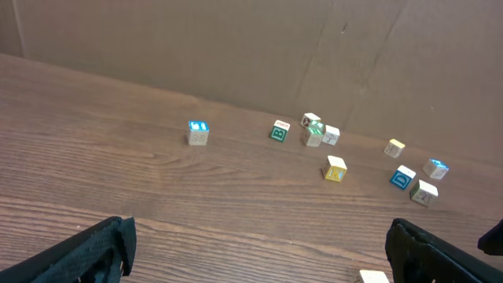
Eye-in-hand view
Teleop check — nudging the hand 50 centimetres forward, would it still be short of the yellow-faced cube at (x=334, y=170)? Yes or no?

No

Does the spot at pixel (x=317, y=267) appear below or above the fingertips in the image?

Below

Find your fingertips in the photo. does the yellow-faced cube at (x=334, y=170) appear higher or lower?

Higher

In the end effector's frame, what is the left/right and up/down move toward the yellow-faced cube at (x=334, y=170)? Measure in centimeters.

13.9 centimetres right; 16.3 centimetres down

